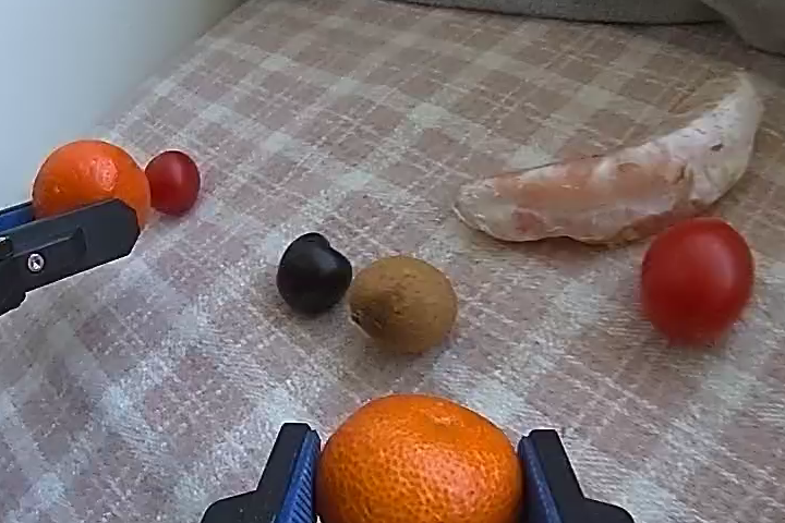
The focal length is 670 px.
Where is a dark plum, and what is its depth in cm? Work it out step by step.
Location: (312, 270)
Endpoints: (284, 249), (338, 303)
Apparent size = √((338 − 284)² + (303 − 249)²) = 76 px
True size ≈ 2.4 cm
Depth = focal length × true size ÷ apparent size = 670 × 2.4 ÷ 76 = 21.2 cm
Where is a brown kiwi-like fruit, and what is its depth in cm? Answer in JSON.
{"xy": [405, 303], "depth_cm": 18.1}
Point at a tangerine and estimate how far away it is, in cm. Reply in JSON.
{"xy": [421, 505], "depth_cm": 10.2}
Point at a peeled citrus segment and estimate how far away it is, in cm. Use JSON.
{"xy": [615, 194], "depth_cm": 18.6}
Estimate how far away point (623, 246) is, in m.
0.197
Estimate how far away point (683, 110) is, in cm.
21.0
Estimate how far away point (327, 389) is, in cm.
19.6
